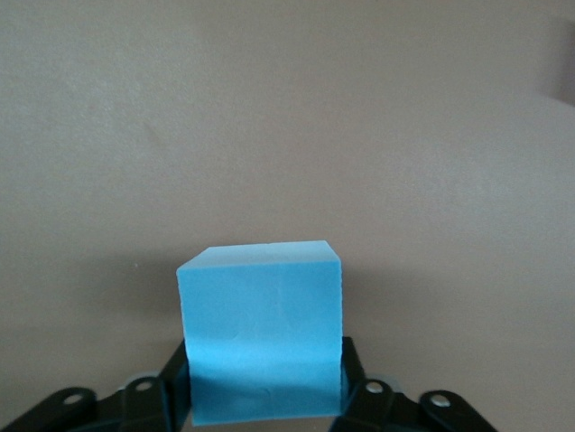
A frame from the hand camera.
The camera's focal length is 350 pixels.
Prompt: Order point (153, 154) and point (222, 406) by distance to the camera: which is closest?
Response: point (222, 406)

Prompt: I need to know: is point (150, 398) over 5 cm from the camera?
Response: Yes

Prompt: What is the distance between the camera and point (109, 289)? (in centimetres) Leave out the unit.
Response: 19.4

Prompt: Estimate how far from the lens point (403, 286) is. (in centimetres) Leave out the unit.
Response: 22.2

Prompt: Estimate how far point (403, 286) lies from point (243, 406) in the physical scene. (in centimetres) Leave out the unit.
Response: 12.8

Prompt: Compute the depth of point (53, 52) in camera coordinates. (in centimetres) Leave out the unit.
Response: 18.5

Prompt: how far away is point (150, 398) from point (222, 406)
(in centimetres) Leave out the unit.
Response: 3.9

